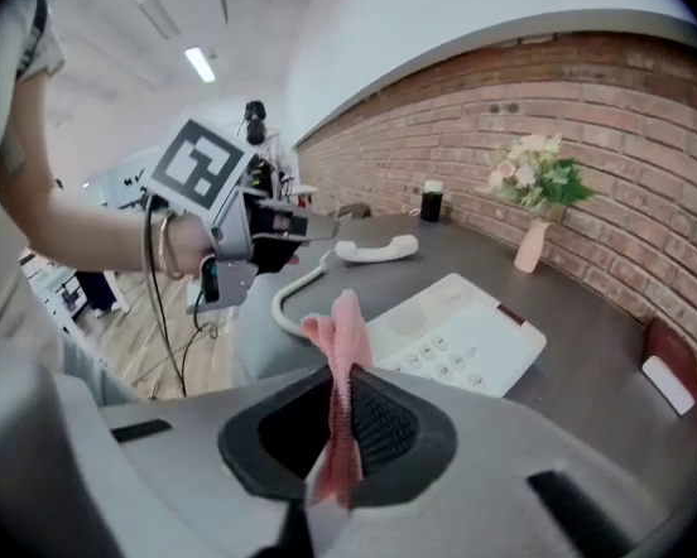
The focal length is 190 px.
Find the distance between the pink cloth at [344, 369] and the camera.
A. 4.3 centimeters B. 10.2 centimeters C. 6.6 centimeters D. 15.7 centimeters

B.

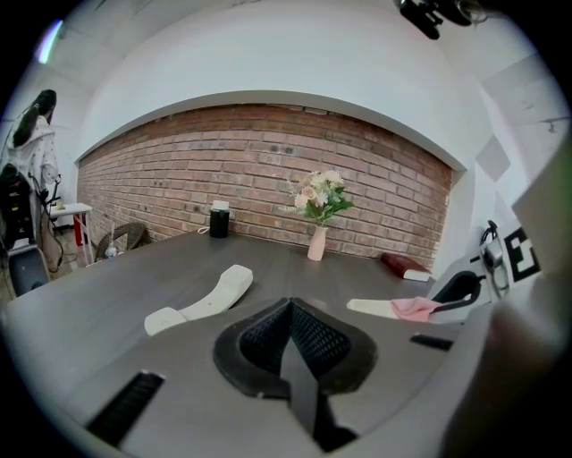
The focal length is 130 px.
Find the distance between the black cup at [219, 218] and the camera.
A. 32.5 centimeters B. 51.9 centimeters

B.

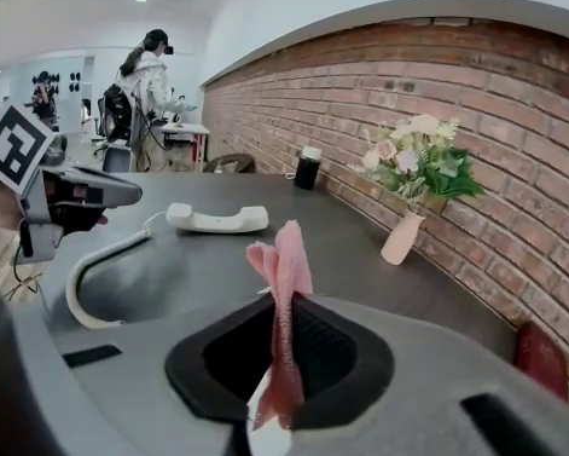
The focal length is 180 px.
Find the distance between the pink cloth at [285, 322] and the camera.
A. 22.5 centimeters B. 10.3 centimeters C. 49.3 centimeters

B.

